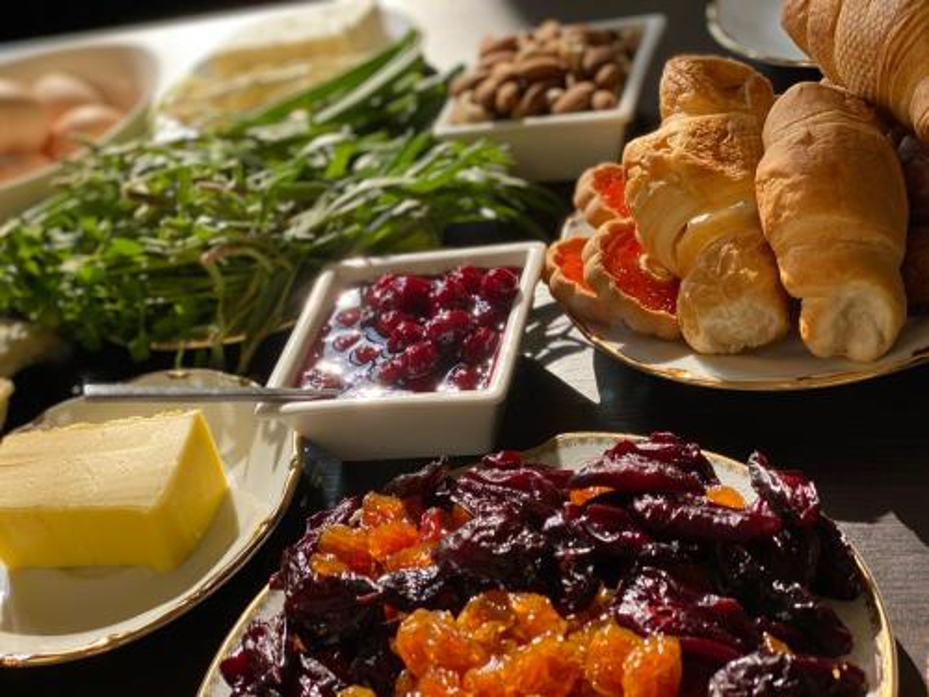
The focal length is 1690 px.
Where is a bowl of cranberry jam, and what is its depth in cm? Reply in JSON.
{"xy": [411, 350], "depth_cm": 59.4}
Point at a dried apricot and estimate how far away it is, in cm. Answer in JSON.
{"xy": [435, 644], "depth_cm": 48.4}
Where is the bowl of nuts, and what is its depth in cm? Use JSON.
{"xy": [554, 93], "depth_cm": 74.9}
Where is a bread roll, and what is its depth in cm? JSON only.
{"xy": [708, 201], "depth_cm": 57.4}
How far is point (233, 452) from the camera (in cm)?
62.0
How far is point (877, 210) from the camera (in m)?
0.543
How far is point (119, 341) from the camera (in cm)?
70.2
